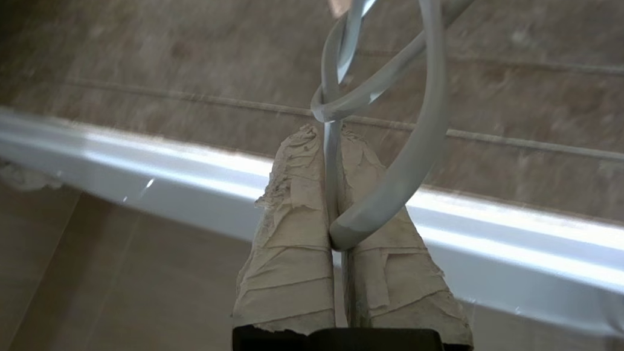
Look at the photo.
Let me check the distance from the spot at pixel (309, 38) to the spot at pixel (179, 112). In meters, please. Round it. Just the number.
0.18
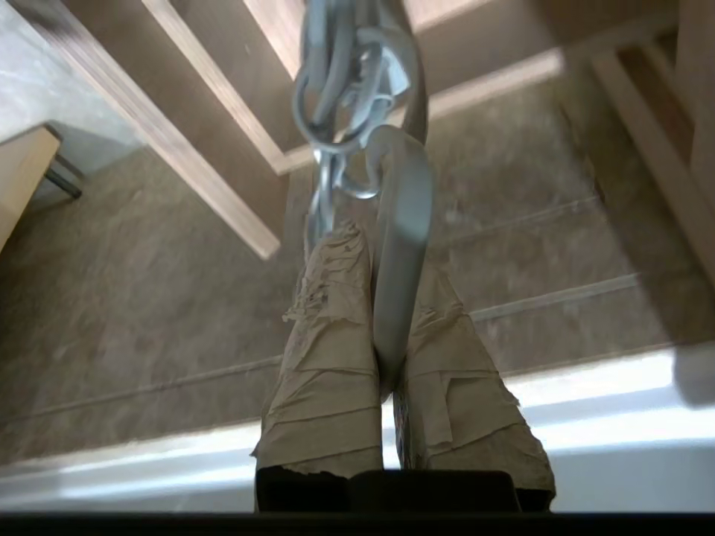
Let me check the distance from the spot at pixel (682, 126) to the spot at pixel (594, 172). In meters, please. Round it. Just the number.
0.11
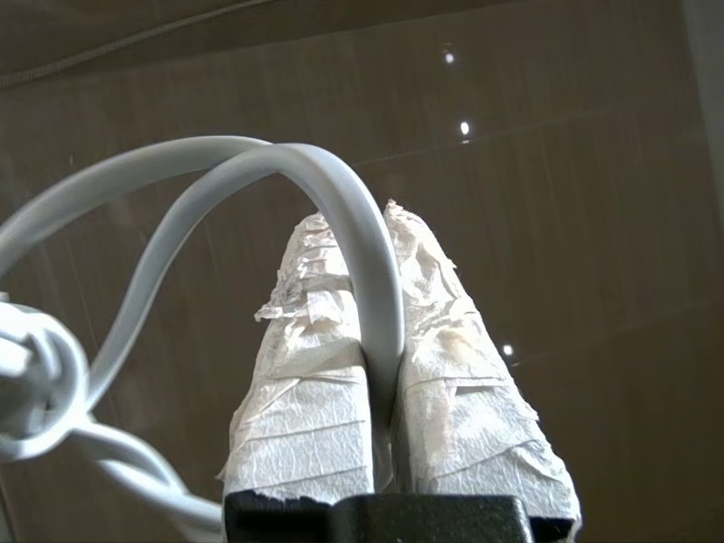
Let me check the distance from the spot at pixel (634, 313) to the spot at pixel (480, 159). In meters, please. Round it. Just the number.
0.58
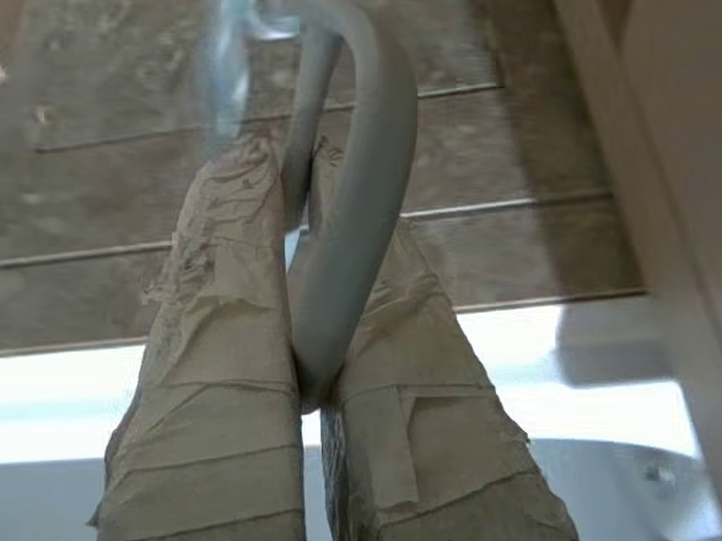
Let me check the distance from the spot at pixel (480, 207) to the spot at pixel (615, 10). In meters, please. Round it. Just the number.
0.12
